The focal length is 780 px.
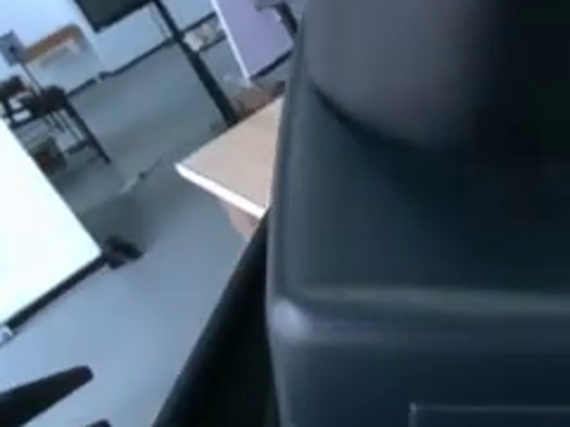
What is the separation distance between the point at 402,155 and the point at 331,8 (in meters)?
0.013

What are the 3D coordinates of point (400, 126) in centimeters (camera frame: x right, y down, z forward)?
(1.0, -0.7, 6.5)

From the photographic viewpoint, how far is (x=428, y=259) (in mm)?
56

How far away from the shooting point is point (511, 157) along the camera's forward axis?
63 millimetres

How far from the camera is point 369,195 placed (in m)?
0.061

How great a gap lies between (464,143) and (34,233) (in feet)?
11.387

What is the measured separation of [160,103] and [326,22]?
4491 mm

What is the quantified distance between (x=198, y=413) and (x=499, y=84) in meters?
0.046

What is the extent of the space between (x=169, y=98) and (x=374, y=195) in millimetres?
4507

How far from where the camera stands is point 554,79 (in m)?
0.059

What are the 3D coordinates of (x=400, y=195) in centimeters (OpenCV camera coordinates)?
(0.9, -0.1, 6.1)

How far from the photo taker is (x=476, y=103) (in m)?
0.061

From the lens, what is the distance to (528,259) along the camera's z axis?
0.182ft

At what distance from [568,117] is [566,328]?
18 mm

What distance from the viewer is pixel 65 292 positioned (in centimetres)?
354.2

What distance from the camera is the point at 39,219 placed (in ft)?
11.076

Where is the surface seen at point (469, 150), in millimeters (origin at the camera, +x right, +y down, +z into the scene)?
(15, -5, 63)

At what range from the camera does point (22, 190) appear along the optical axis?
3.335 meters
